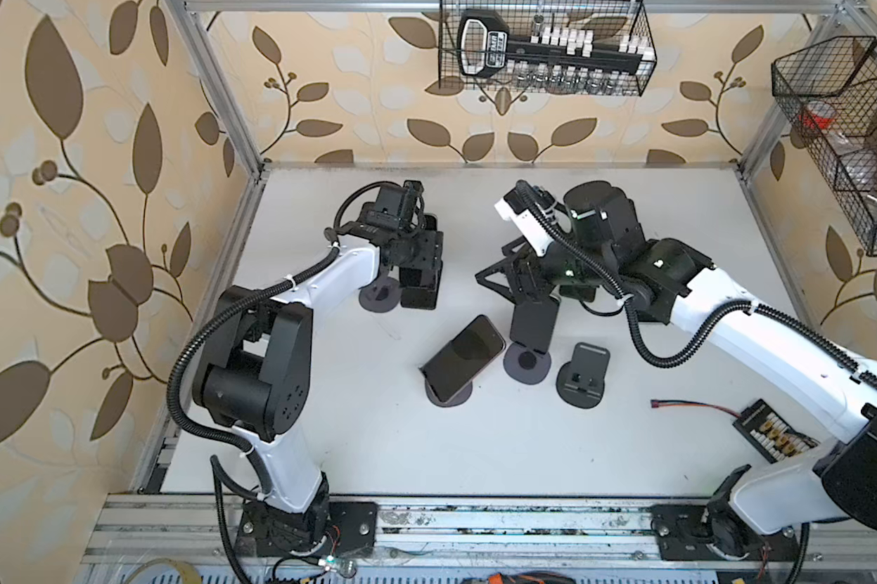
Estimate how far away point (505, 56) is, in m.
0.872
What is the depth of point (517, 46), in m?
0.859
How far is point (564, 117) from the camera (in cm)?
115.7
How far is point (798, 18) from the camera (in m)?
0.977
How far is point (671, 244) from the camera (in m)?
0.565
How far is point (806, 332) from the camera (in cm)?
46.3
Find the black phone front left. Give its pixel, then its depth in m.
(449, 370), 0.852 m
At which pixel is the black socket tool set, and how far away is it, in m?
(569, 56), 0.839 m
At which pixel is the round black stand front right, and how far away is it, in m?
(581, 380), 0.843 m
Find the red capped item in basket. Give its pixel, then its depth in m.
(820, 114), 0.894 m
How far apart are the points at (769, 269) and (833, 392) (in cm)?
69.4
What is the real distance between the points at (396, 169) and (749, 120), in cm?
81.8
